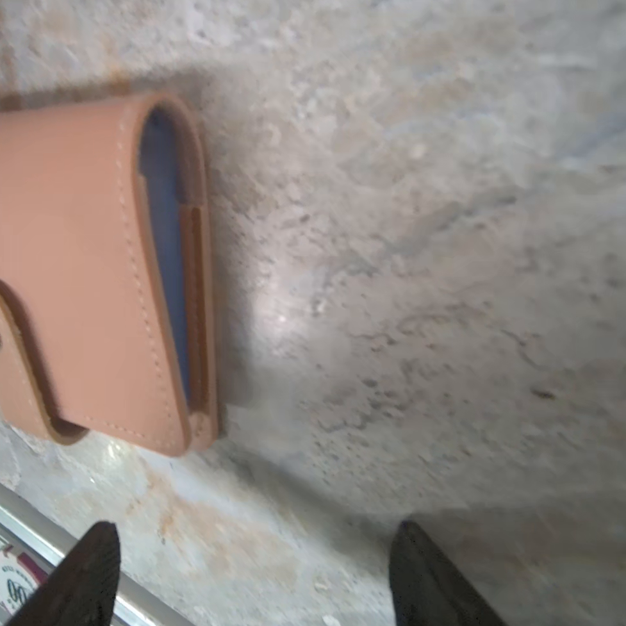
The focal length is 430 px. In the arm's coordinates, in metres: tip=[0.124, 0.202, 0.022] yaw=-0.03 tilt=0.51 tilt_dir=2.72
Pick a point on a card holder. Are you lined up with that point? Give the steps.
Card holder: at (39, 280)
Going straight down, the gripper lands at: (283, 492)
Gap right in the image ≈ -0.050 m
Gap up in the image ≈ 0.051 m
Image right, in the arm's axes = (cos(yaw), sin(yaw)) = (cos(-0.03), sin(-0.03)) = (1.000, -0.030)
Image up, in the arm's axes = (-sin(yaw), cos(yaw)) = (0.030, 1.000)
Move = gap right × image right + gap up × image up = -0.050 × (1.000, -0.030) + 0.051 × (0.030, 1.000) = (-0.048, 0.052) m
Goal = tip + move = (0.124, 0.202) + (-0.048, 0.052) = (0.076, 0.254) m
Length of the move = √((-0.048)² + 0.052²) = 0.071 m
Lined up (within 0.02 m)? 0.071 ≥ 0.02, so no
